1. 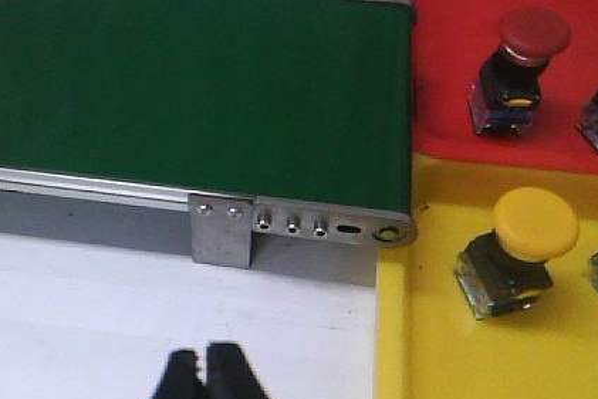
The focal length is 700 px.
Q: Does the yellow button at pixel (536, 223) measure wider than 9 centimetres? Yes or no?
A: No
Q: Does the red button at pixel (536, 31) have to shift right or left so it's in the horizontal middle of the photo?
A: Left
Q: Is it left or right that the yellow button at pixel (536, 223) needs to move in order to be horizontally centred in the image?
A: Left
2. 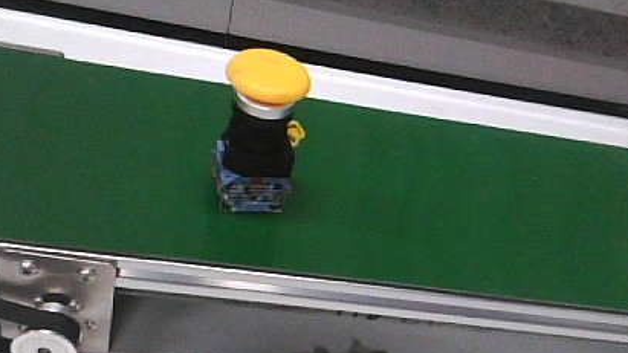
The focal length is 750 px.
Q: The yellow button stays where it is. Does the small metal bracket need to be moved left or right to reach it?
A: Right
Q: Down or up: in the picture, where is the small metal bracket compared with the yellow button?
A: Down
